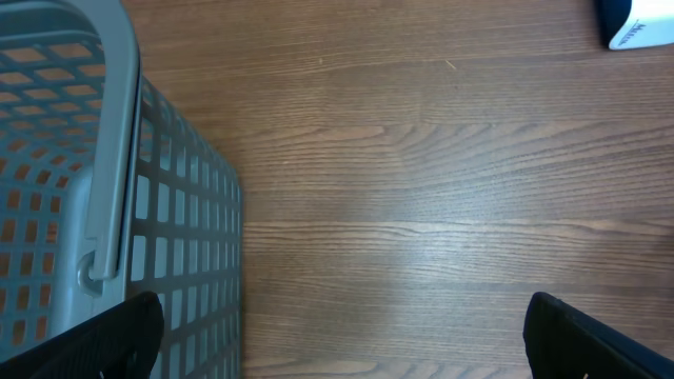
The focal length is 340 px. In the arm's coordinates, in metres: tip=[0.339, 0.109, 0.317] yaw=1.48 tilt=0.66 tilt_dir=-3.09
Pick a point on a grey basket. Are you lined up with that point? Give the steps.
Grey basket: pixel (120, 191)
Going straight down, the gripper lands at: (366, 272)
Gap right in the picture: about -0.106 m
Gap up in the picture: about 0.044 m
Picture right, in the arm's axes = (cos(yaw), sin(yaw)) = (cos(1.48), sin(1.48)) = (0.091, 0.996)
Picture up, in the arm's axes = (-sin(yaw), cos(yaw)) = (-0.996, 0.091)
Move = gap right * picture right + gap up * picture up = -0.106 * (0.091, 0.996) + 0.044 * (-0.996, 0.091) = (-0.053, -0.102) m
New position = tip + move = (0.339, 0.109) + (-0.053, -0.102) = (0.286, 0.007) m
Distance to move = sqrt((-0.053)^2 + (-0.102)^2) = 0.115 m
Lined up (within 0.02 m)? 0.115 >= 0.02, so no
